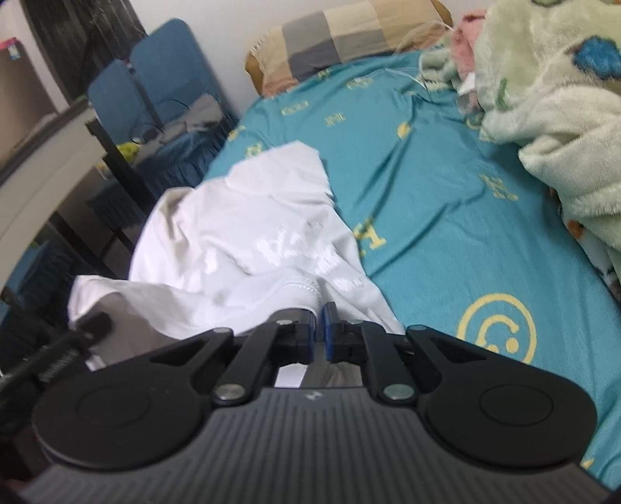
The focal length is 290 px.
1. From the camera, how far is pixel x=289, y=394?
Approximately 5.6 cm.
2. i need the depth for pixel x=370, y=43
Approximately 77.1 cm.
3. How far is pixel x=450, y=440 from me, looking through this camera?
Approximately 3.9 cm.
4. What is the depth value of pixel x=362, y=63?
Approximately 76.1 cm.
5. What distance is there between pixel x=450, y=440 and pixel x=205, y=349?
Approximately 6.6 cm.
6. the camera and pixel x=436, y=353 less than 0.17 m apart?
Yep.
